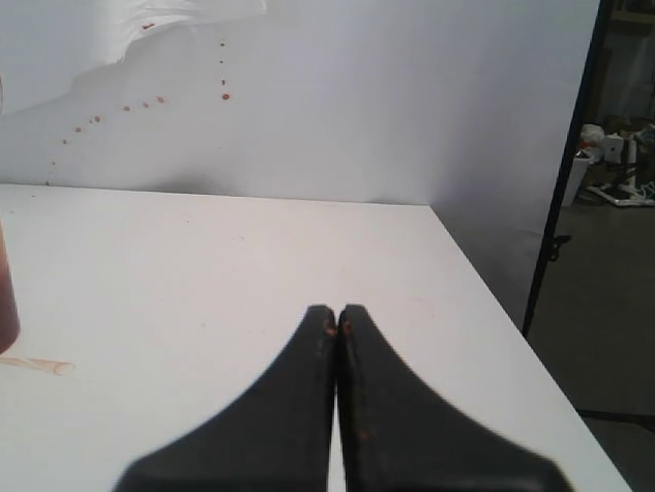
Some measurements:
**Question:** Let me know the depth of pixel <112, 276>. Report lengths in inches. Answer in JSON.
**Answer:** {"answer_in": 20.3}

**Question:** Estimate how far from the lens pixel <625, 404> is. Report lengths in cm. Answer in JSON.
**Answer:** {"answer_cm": 153.9}

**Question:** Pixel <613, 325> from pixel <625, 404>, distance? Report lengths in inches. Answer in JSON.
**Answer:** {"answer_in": 18.0}

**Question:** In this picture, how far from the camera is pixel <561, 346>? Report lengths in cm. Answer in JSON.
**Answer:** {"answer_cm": 176.7}

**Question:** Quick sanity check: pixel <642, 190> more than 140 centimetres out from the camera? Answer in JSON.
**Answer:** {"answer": true}

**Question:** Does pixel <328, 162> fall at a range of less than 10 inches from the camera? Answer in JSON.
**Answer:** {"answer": false}

